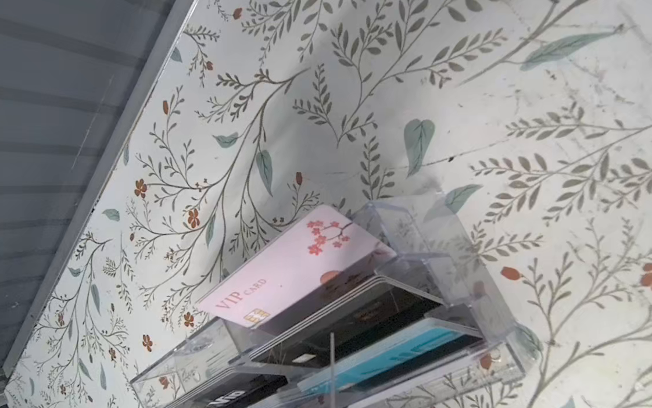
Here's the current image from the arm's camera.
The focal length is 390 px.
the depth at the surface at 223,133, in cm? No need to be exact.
32 centimeters.
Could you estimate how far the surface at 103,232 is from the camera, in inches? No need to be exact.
17 inches.
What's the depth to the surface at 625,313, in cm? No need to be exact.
18 centimeters.
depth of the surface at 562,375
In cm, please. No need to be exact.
20 centimeters.
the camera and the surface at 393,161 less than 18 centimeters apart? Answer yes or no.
No.
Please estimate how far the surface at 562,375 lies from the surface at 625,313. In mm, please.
44 millimeters.
